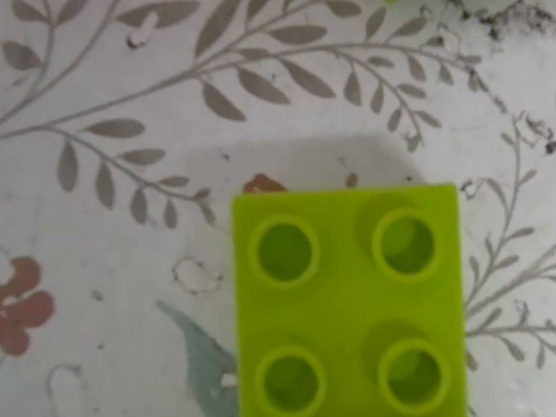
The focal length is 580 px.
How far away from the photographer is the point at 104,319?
0.101 m

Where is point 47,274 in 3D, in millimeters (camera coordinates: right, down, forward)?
(-37, 11, 103)

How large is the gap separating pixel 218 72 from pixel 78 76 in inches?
0.91

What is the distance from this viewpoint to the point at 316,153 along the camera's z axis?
9.7 cm

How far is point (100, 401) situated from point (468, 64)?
80 millimetres

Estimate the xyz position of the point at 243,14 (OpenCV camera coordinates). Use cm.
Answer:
(-0.5, -3.0, 10.0)

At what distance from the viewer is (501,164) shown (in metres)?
0.092

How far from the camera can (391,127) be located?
0.095m

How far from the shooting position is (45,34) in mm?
105

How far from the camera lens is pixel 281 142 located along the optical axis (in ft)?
0.322

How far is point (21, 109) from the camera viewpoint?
0.105 m

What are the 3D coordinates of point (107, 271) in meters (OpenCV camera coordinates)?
(-0.027, 0.010, 0.101)

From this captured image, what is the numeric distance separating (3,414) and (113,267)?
0.095 ft

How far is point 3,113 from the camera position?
4.16 inches

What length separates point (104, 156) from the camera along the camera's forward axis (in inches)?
4.04

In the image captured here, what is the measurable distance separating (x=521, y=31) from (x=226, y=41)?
0.049 metres
